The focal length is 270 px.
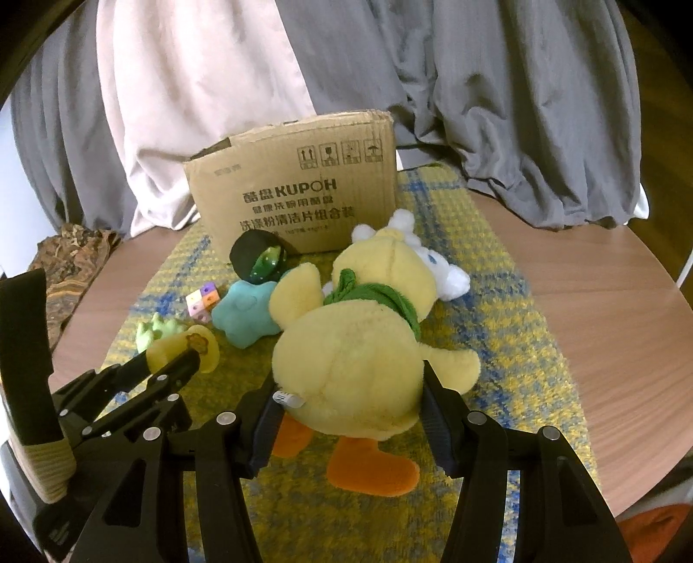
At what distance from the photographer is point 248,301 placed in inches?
9.67

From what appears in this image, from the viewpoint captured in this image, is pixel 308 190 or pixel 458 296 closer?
pixel 458 296

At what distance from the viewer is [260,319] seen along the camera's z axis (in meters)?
0.231

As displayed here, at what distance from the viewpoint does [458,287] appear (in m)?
0.232

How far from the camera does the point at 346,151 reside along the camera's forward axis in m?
0.232

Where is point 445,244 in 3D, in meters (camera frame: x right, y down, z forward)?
(0.118, -0.066, 0.312)

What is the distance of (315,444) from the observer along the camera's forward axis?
0.168 metres

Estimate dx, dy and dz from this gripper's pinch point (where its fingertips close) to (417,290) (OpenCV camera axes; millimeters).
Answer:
(34, -40, 8)

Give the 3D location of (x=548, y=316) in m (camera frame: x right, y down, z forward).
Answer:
(0.203, 0.020, 0.221)

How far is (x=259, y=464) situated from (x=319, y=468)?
11.0cm

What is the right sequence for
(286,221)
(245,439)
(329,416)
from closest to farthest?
1. (245,439)
2. (329,416)
3. (286,221)

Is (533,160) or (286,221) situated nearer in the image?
(286,221)

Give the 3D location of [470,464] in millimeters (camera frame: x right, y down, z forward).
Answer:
(33, 46, 58)

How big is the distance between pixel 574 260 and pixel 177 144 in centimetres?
68.9

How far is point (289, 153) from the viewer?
0.760 feet

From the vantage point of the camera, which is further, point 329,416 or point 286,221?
point 286,221

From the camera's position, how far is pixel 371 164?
24.2 cm

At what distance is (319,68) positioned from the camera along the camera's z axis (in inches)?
14.32

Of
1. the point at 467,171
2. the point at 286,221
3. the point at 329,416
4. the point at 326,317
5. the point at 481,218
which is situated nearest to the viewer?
the point at 329,416

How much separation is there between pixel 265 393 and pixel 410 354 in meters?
0.059

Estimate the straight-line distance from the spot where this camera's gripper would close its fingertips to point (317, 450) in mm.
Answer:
82

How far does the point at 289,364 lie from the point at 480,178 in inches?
18.69

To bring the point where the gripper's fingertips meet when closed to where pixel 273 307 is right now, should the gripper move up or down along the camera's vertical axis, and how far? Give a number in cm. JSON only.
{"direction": "up", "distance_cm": 3.1}

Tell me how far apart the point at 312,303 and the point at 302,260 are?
0.192 m

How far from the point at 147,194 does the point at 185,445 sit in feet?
1.824

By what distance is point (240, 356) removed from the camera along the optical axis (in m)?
0.230

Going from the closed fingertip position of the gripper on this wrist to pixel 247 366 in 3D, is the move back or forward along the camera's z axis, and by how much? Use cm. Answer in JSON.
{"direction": "forward", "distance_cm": 9.2}
